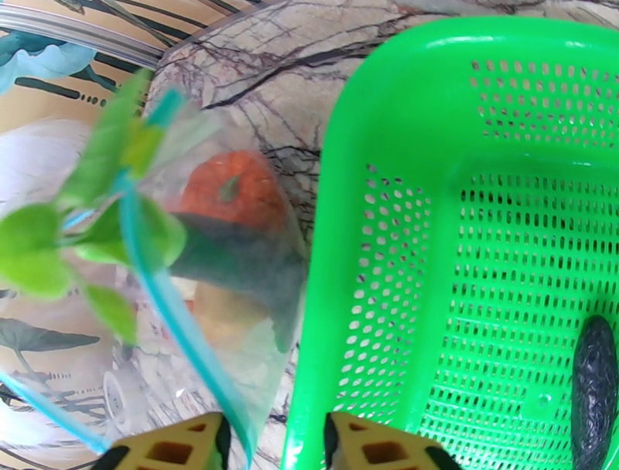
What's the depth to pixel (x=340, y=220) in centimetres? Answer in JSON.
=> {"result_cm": 14.0}
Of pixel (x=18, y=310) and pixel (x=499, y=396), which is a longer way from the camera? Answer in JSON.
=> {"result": "pixel (x=18, y=310)"}
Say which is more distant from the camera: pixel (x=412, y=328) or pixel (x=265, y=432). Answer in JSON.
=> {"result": "pixel (x=265, y=432)"}
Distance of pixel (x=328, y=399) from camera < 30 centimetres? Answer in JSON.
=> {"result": true}
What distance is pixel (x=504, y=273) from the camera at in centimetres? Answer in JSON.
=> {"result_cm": 16.2}
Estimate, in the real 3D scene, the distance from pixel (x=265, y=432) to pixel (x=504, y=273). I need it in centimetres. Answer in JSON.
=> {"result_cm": 26.5}
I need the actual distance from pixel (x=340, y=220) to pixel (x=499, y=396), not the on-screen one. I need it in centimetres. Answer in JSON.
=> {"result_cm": 15.7}
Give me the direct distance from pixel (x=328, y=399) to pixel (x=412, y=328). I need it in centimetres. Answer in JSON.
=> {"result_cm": 7.4}
